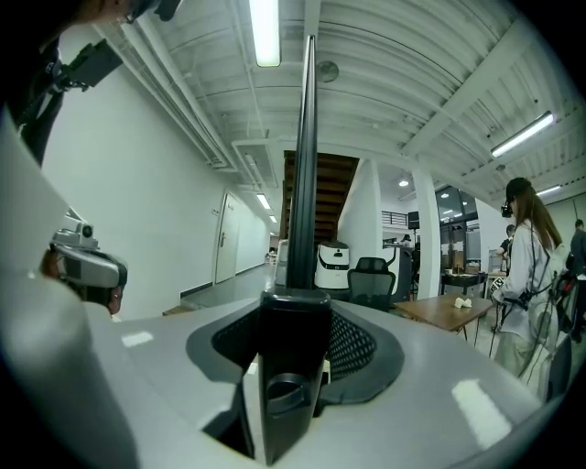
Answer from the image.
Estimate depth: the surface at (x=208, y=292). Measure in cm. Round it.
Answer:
About 217 cm.
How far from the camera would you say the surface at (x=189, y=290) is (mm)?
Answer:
About 1871 mm.
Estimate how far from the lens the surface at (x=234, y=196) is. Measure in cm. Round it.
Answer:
About 331 cm.
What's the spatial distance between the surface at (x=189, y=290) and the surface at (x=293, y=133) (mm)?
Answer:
About 2992 mm.
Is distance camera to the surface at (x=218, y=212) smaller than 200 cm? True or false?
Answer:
False.
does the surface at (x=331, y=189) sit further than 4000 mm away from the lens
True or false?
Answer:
False.
